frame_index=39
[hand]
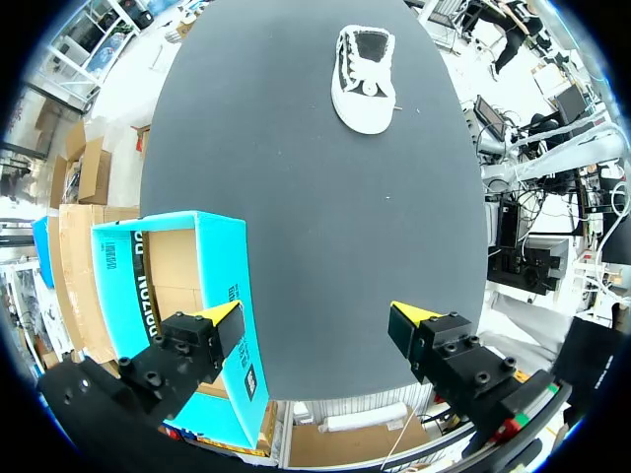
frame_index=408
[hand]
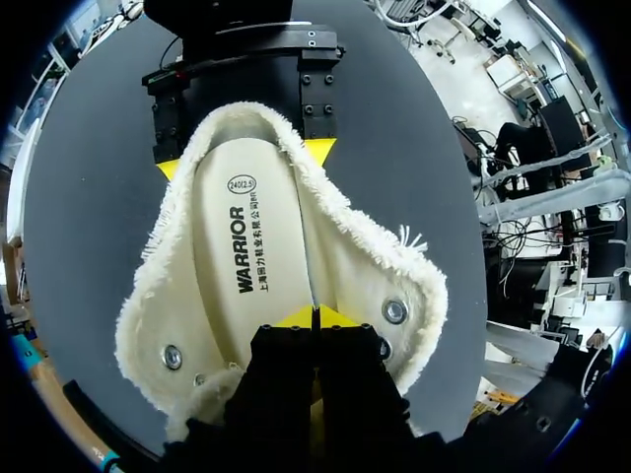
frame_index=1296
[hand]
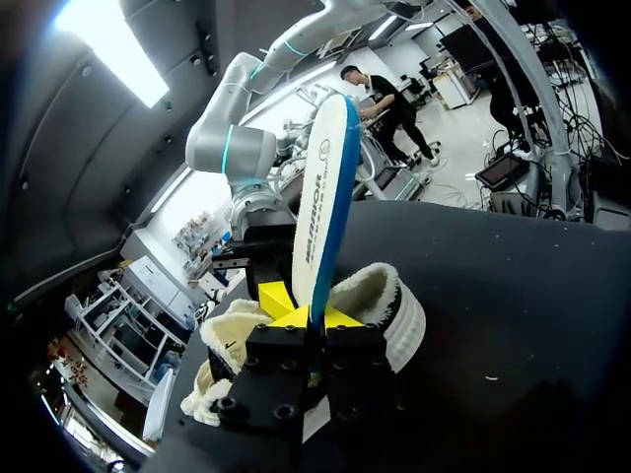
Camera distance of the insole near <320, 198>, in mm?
Approximately 95 millimetres
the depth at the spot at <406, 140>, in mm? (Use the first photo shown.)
Approximately 319 millimetres
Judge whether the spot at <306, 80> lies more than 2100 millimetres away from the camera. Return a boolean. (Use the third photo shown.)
True
